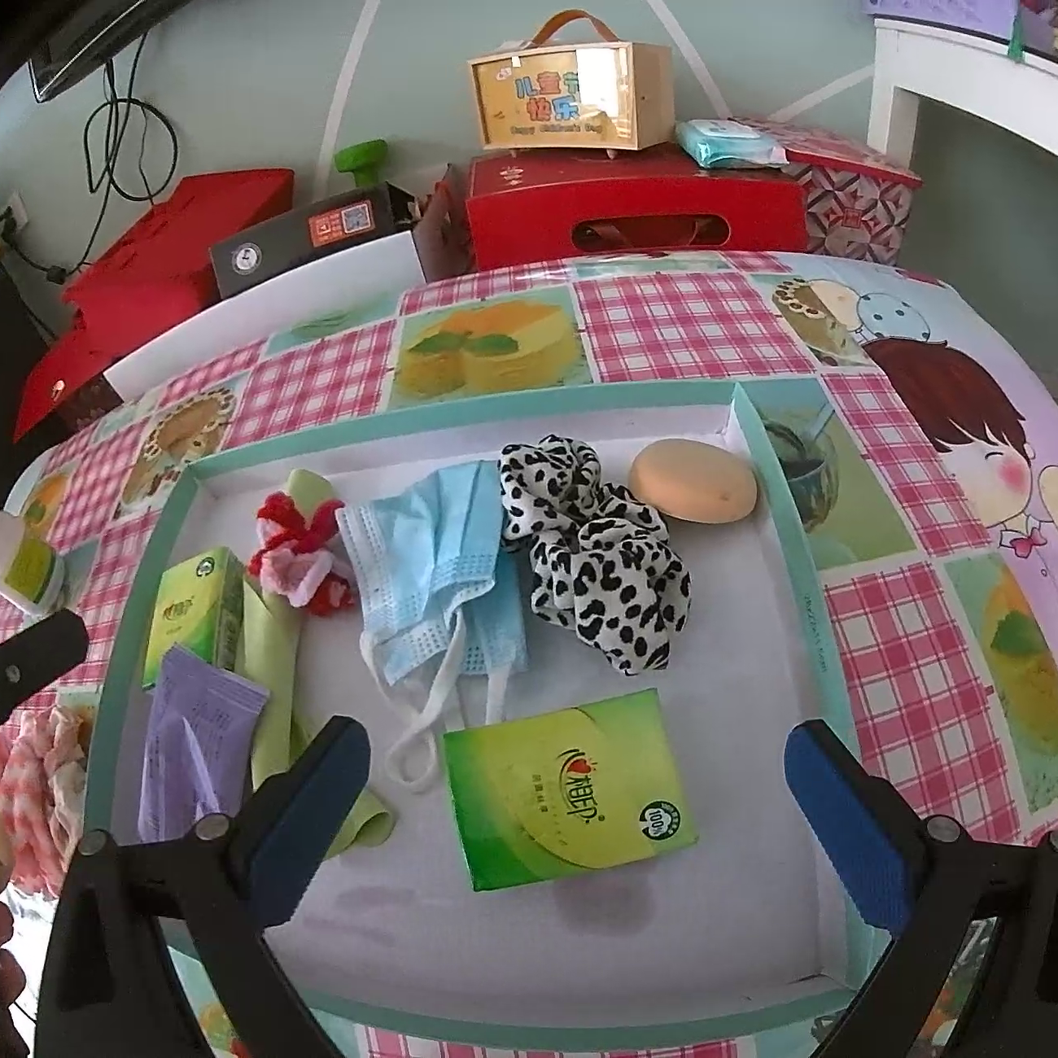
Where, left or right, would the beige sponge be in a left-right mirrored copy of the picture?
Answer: left
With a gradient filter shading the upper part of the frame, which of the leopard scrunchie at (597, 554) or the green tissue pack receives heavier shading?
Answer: the leopard scrunchie
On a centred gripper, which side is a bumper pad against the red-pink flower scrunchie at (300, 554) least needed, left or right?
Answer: right
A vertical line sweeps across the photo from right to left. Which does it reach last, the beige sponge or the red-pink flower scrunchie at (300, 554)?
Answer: the red-pink flower scrunchie
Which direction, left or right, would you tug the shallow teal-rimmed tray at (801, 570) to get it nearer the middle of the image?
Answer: left
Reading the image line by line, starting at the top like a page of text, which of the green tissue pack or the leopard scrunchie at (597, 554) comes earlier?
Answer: the leopard scrunchie
